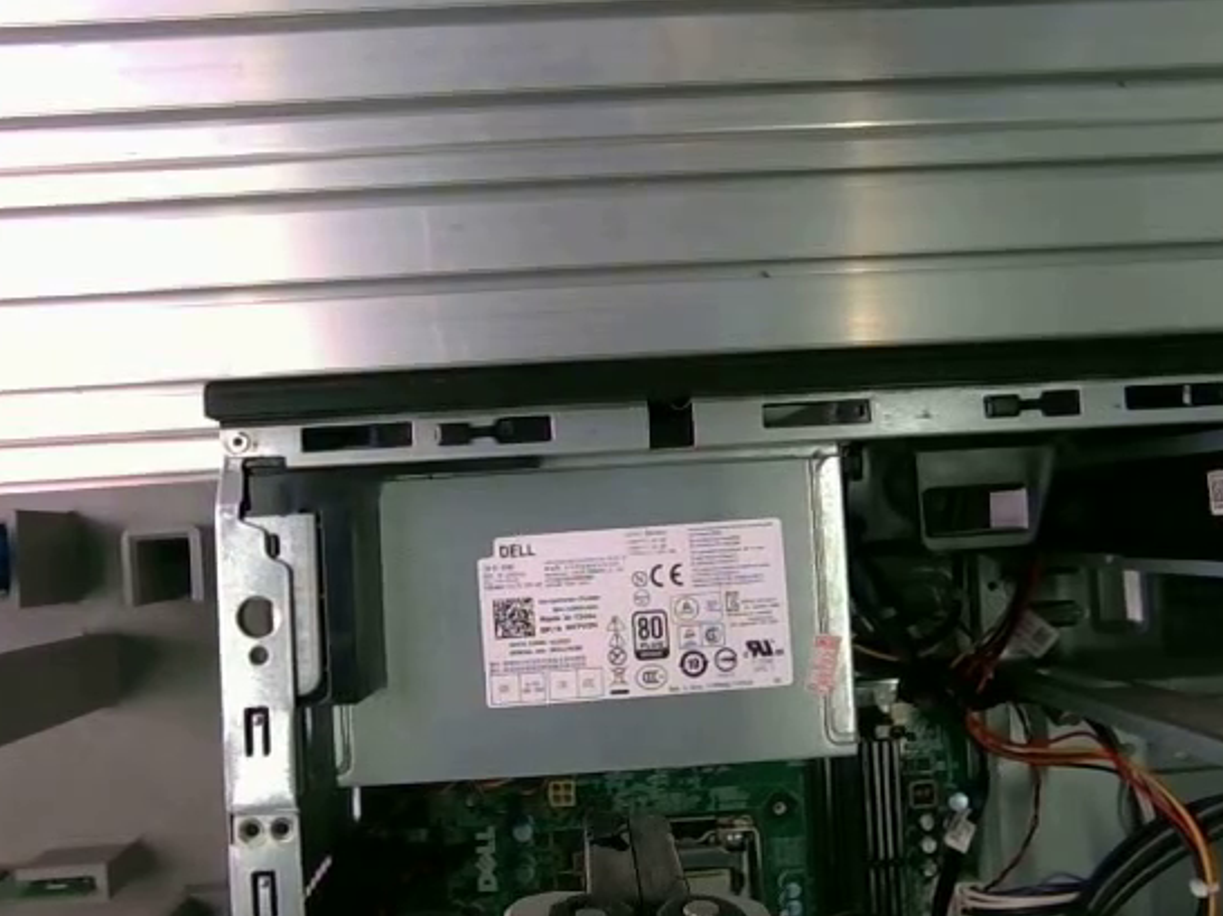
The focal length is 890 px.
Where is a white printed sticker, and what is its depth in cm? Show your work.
Position in the image: (632, 610)
Edges: (479, 624), (787, 601)
Size in the image = sqrt((787 - 479)**2 + (624 - 601)**2) = 309 px
True size ~ 7.8 cm
Distance = focal length * true size / size in the image = 890 * 7.8 / 309 = 22.5 cm
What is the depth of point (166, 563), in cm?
34.6
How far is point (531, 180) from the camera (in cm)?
38.7
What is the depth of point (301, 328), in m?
0.38
